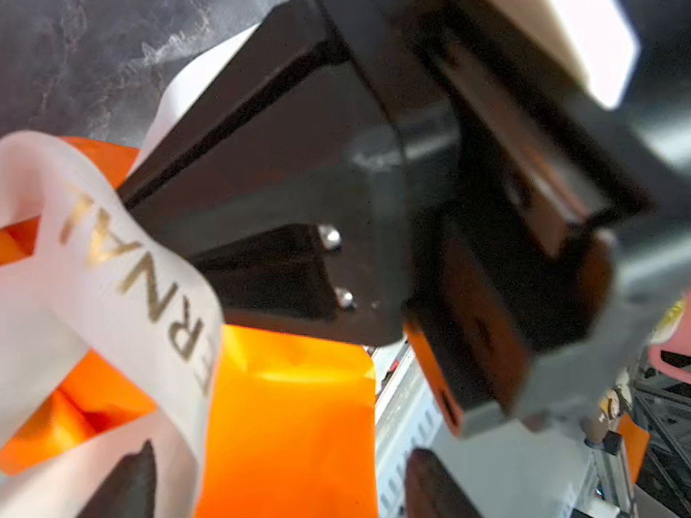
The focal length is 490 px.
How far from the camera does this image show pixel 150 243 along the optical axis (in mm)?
89

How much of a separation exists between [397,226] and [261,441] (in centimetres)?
11.9

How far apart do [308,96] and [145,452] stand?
68mm

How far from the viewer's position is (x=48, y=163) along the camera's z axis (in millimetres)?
88

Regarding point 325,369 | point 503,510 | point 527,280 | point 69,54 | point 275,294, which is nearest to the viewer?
point 527,280

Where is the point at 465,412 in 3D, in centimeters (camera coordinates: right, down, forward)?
(2.1, 2.6, 10.1)

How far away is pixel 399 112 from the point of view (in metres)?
0.074

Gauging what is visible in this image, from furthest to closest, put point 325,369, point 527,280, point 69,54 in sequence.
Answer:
point 325,369
point 69,54
point 527,280

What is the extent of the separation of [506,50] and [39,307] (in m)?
0.090

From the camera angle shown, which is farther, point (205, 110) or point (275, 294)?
point (275, 294)

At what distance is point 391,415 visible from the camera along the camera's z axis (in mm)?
360

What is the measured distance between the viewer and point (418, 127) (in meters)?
0.074

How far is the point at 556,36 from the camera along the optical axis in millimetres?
71

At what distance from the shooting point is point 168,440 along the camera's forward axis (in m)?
0.096

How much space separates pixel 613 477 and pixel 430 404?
0.529m

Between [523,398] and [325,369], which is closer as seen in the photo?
[523,398]

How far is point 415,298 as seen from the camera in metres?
0.110

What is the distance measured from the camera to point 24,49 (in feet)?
0.484

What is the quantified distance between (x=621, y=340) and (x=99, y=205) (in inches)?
3.42

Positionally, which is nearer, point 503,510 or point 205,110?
point 205,110

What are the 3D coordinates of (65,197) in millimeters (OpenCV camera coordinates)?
(-52, -11, 84)

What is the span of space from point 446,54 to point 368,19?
0.049 feet

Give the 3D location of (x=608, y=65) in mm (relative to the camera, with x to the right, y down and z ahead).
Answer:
(36, -26, 73)
